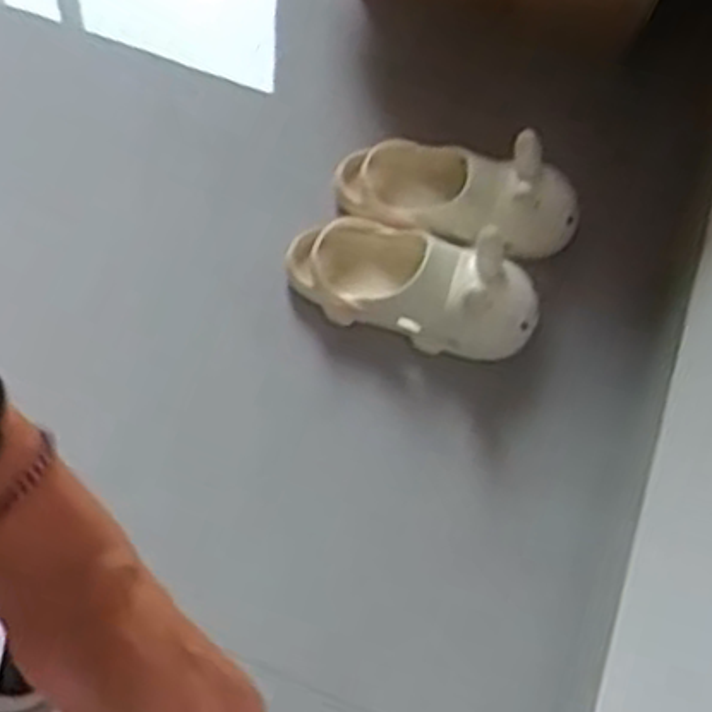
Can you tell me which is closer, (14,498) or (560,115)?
(14,498)

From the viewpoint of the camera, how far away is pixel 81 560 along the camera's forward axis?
360mm

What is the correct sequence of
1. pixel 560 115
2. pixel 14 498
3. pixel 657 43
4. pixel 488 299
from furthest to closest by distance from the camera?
pixel 560 115 → pixel 657 43 → pixel 488 299 → pixel 14 498

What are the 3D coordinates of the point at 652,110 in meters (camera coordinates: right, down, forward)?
(0.315, -0.262, 1.233)

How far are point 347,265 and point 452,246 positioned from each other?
0.099 m

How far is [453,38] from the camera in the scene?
4.217 ft

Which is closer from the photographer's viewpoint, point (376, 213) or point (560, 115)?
point (376, 213)

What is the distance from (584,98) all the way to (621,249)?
17.3 cm

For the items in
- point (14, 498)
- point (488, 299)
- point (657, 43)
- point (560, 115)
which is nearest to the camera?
point (14, 498)

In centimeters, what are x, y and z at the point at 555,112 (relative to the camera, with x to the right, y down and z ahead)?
(22.7, -27.8, 131.3)

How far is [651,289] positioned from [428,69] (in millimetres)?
354

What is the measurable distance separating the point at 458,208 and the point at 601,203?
0.291m

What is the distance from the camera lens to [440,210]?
1095mm

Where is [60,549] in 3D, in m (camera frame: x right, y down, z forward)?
(-0.091, 0.059, 0.354)

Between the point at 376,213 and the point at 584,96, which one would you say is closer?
the point at 376,213

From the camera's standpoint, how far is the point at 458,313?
1040mm

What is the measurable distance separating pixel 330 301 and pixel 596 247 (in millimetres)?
371

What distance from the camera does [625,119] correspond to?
1.262m

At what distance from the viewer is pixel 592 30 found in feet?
3.937

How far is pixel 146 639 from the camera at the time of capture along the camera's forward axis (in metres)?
0.373

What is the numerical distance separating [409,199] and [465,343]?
15.6cm

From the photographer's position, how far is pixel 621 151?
50.27 inches

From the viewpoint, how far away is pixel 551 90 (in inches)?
50.79
